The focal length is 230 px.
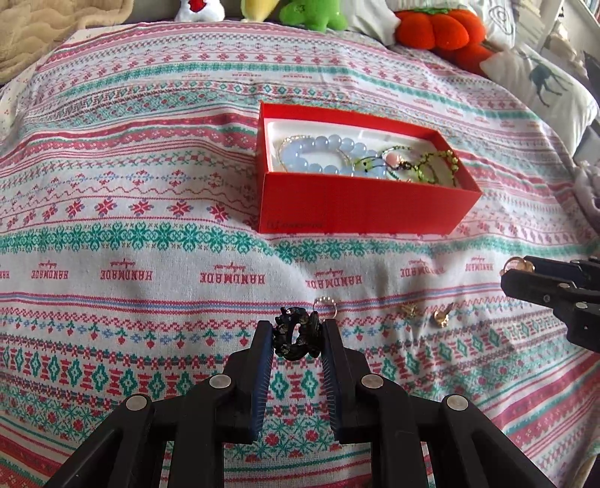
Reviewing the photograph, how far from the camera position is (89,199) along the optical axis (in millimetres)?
160

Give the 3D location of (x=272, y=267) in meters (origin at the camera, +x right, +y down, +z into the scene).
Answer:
(-0.019, 0.010, 0.179)

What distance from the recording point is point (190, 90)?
0.840 ft

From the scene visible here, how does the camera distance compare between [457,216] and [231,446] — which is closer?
[231,446]

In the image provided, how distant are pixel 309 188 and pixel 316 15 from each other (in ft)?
1.935

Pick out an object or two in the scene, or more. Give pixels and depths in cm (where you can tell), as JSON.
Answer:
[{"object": "red box", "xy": [359, 208], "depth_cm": 19.4}, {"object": "black jewelled ring", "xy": [296, 336]}, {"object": "blue bead bracelet", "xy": [319, 155]}, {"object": "small pearl ring", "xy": [326, 305]}]

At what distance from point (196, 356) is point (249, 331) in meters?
0.035

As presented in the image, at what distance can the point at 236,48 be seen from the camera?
0.338m

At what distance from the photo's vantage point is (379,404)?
0.063m

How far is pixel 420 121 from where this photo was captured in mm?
352

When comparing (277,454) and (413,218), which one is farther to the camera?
(413,218)

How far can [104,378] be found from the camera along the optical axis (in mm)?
119

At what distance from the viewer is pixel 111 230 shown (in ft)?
0.507

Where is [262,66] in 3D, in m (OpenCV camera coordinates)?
(-0.056, -0.274, 0.339)

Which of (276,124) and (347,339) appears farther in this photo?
(276,124)

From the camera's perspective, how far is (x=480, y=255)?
0.716 feet

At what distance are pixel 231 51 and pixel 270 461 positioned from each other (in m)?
0.482

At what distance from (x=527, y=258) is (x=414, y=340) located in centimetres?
11.2
